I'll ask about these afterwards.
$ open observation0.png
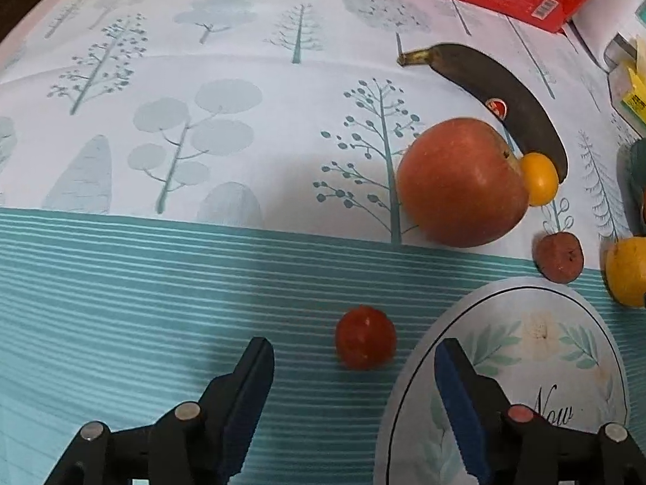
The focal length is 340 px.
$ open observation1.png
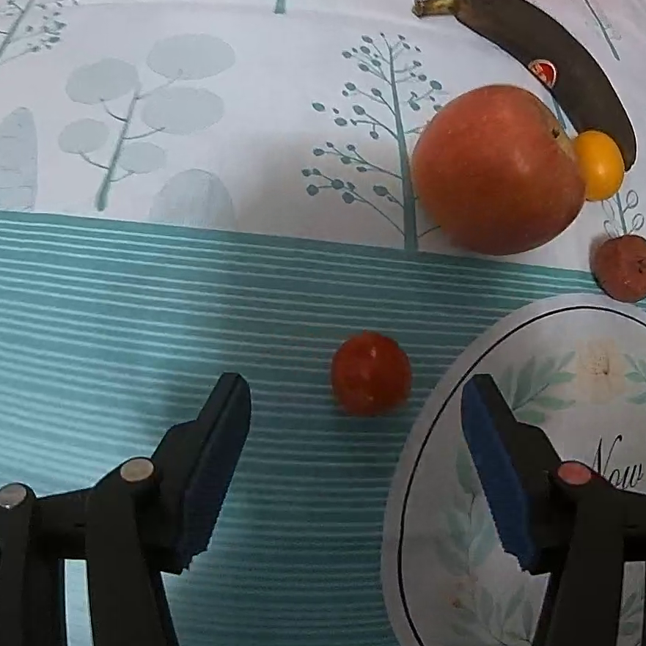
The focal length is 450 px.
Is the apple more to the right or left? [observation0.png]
Right
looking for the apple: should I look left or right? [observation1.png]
Right
